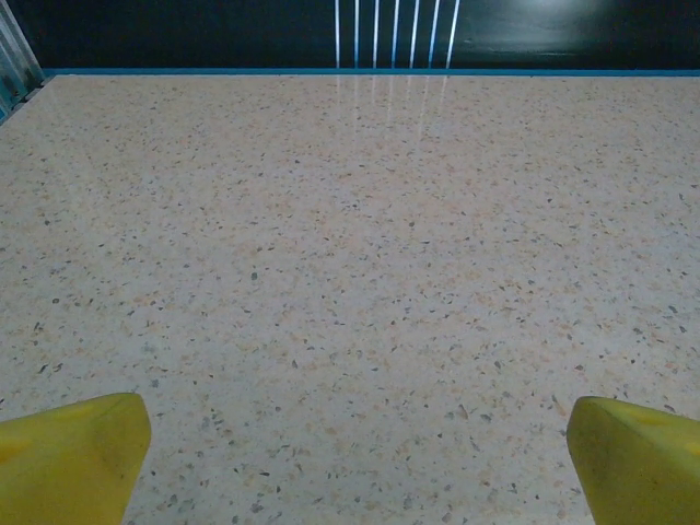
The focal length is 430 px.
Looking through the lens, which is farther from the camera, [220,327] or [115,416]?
[220,327]

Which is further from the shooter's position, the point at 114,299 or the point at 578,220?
the point at 578,220

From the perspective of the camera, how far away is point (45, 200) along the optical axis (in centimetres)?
26.6

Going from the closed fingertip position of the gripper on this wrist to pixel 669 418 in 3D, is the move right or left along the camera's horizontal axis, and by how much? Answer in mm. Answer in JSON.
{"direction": "right", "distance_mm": 57}

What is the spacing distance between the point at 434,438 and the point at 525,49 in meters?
0.400

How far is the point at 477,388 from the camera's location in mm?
181

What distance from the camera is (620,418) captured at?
3.03 inches

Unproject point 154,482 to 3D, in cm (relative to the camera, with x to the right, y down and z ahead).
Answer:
(-7.2, 8.1, 15.5)

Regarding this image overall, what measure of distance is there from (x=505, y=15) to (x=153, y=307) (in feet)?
1.301

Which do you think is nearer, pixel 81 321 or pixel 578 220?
pixel 81 321

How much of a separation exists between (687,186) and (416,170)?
7.04 inches

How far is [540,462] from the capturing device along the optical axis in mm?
160

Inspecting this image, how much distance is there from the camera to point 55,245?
0.783 ft

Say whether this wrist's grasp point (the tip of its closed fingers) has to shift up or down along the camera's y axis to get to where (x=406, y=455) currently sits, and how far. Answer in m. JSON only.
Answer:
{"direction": "down", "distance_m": 0.040}

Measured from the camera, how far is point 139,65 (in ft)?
1.422

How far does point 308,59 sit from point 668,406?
1.318 feet

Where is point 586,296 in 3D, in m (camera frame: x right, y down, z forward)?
(0.120, 0.018, 0.215)

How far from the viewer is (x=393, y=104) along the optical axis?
352 millimetres

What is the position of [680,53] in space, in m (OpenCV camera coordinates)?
(0.330, -0.208, 0.421)

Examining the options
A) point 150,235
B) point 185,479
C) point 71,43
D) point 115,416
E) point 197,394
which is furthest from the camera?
point 71,43

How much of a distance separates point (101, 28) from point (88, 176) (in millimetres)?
215

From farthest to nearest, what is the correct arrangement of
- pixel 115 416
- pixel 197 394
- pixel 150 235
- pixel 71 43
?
pixel 71 43 > pixel 150 235 > pixel 197 394 > pixel 115 416

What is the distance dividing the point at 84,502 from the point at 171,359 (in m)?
0.120

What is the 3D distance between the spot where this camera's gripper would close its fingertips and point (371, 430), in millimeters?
82

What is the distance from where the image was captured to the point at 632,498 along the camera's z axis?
7.3 centimetres

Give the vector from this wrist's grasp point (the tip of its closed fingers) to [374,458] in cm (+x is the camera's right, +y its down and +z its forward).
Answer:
(0.8, 4.0, 6.8)

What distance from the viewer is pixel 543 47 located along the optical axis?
415 millimetres
